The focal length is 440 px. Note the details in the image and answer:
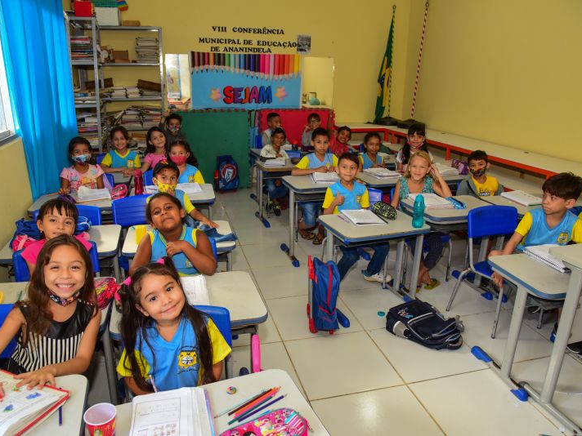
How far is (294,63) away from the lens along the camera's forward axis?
6.69 meters

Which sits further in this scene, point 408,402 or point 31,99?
point 31,99

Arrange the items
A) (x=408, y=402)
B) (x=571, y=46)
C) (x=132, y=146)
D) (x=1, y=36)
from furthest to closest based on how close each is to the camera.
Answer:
(x=132, y=146) → (x=571, y=46) → (x=1, y=36) → (x=408, y=402)

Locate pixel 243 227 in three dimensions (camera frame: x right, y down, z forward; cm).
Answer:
(-53, 11, 495)

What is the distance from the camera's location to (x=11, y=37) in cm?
323

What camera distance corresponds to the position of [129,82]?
6162 millimetres

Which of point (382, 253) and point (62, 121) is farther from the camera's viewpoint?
point (62, 121)

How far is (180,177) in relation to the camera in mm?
4139

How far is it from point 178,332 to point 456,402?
5.17 feet

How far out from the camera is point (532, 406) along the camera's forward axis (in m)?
2.33

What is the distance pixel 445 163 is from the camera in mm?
5228

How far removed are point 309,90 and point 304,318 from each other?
473cm

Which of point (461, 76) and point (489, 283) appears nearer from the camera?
point (489, 283)

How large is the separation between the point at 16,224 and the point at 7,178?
1.47 ft

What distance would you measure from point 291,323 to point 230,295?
1.07 metres

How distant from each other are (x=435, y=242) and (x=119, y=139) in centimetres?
347

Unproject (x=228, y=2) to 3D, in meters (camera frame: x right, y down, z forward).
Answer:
(-0.90, -3.12, 6.34)

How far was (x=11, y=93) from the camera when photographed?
11.0ft

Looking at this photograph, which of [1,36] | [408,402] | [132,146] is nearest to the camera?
[408,402]

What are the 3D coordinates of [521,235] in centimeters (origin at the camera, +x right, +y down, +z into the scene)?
(152, 12, 293)

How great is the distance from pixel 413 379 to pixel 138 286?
5.53ft

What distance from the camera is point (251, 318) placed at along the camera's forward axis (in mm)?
1903

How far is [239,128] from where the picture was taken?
21.2ft
